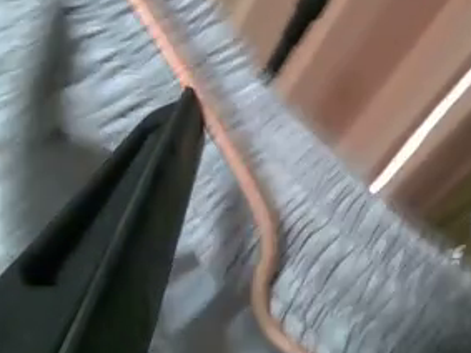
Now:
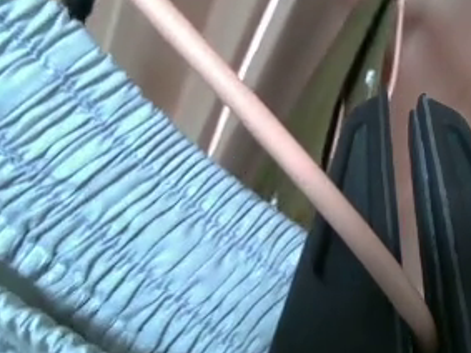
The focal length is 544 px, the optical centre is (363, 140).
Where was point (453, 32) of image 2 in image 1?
out of view
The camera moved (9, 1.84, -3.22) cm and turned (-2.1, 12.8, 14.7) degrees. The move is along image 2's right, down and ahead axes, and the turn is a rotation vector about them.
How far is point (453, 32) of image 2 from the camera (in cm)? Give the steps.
Match in image 1: out of view, so can't triangulate
Depth by eye ≈ 62.7 cm
